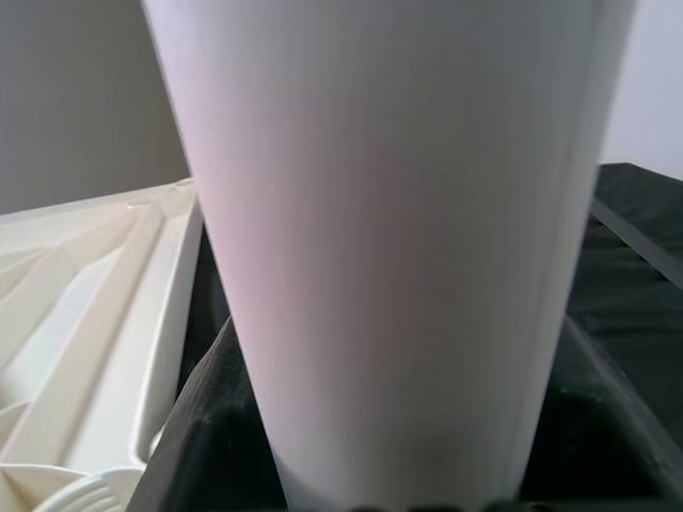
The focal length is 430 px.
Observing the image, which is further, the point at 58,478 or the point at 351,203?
the point at 58,478

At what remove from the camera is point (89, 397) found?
25.3cm

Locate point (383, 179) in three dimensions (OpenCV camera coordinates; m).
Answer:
(0.005, -0.007, 0.045)

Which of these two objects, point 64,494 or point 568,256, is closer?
point 568,256

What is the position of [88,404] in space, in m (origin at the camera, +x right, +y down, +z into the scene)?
(-0.144, 0.088, 0.246)

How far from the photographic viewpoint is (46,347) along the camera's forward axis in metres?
0.33

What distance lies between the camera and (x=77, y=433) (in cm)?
22.4

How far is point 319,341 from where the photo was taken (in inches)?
2.18

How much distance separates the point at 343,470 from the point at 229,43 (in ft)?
0.17

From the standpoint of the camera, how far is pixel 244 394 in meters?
0.06

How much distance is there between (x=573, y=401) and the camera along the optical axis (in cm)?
6.2

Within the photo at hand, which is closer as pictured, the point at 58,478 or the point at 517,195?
the point at 517,195

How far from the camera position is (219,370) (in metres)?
0.06

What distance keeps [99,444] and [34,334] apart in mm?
185

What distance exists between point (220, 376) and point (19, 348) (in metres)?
0.35

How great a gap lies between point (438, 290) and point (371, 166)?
0.02m

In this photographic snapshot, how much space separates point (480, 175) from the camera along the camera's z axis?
46mm

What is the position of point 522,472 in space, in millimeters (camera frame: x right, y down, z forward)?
(27, 33, 63)

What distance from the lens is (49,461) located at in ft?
0.68

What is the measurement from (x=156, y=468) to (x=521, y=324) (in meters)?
0.05
